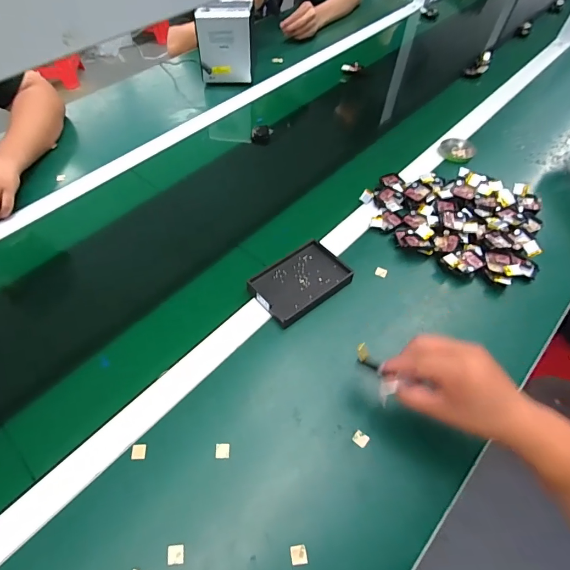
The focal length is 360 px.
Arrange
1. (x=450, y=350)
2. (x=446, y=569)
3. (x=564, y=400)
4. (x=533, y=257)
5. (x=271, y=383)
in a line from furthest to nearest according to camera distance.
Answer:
(x=564, y=400)
(x=446, y=569)
(x=533, y=257)
(x=271, y=383)
(x=450, y=350)

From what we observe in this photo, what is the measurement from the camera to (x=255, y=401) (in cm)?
44.9

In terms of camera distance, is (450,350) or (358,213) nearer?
(450,350)

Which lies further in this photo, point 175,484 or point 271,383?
point 271,383

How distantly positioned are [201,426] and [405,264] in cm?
39.7

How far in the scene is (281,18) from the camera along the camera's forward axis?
3.467 feet

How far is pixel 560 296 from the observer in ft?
1.857

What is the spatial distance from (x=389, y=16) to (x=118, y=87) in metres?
0.899

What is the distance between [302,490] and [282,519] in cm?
3.6

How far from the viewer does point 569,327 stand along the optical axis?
88.9cm

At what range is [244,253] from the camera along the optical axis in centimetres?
58.6

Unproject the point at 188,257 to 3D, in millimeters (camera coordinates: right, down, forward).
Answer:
(-177, -48, 637)

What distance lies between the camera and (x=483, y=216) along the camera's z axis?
635 mm

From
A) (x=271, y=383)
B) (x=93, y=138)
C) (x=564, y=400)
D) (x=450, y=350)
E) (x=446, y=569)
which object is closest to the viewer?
(x=450, y=350)

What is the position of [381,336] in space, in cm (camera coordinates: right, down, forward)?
(13.1, 7.5, 52.1)

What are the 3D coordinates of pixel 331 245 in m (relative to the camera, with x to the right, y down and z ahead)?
(0.073, -0.063, 0.607)

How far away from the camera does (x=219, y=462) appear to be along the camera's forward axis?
40.0 cm

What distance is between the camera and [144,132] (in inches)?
34.78

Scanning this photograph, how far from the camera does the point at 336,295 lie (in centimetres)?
55.2

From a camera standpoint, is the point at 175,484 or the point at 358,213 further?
the point at 358,213

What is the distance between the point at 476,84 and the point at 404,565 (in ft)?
3.547

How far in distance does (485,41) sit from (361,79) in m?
1.062

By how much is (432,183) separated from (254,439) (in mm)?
541
